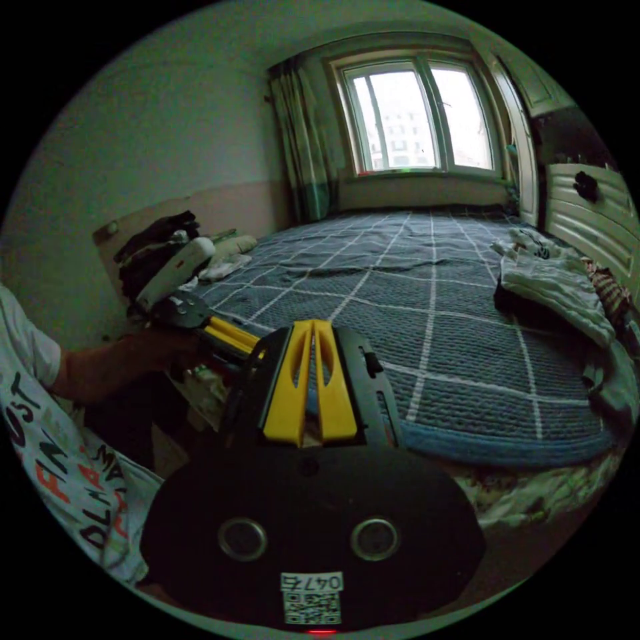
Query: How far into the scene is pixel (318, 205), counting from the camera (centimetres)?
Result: 205.7
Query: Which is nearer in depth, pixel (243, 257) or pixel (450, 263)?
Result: pixel (450, 263)
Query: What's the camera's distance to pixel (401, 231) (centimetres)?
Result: 110.9
